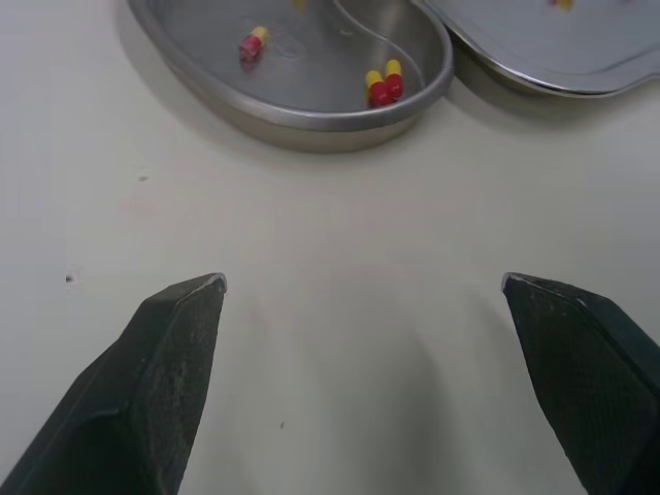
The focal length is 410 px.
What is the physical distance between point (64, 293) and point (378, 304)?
0.096 metres

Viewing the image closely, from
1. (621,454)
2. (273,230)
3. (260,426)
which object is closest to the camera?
(621,454)

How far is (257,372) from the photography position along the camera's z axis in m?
0.116

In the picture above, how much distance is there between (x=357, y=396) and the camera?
11.7 cm

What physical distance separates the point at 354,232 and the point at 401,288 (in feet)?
0.087

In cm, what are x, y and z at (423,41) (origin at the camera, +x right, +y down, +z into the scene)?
(4.2, -9.4, 18.5)

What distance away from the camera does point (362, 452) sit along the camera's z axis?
11.0cm

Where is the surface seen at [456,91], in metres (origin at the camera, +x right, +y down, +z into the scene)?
(0.060, -0.075, 0.194)

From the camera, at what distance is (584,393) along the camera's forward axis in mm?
71

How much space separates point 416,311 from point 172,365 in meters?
0.083

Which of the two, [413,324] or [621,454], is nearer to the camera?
[621,454]

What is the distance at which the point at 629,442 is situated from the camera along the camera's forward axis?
60 mm

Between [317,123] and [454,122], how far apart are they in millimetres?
74

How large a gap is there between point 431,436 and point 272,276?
6.7cm

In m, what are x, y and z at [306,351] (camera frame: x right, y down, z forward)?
(-0.007, 0.031, 0.122)

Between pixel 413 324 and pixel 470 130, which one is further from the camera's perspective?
pixel 470 130

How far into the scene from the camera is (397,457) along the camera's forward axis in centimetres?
11.1

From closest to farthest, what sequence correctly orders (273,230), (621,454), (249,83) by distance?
(621,454)
(273,230)
(249,83)

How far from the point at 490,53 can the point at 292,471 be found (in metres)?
0.176

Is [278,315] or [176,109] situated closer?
[278,315]

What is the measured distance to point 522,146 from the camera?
0.595 ft

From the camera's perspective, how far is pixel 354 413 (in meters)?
0.115

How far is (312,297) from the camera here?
13.0cm
